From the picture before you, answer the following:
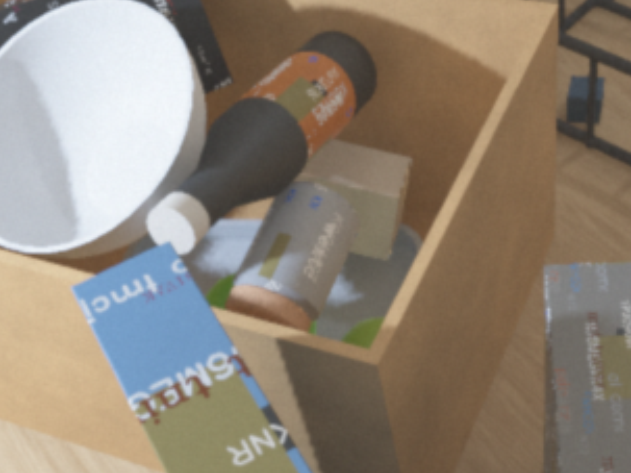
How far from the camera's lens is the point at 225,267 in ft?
2.857

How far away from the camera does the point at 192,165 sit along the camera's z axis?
2.117 ft

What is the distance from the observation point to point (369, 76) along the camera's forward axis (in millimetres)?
752

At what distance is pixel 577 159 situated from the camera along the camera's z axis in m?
0.897

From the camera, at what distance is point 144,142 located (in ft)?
2.369

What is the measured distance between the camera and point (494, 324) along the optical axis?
722mm

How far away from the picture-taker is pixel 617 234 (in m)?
0.832

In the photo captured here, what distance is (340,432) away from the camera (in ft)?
1.925

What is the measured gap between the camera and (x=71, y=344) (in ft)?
2.141
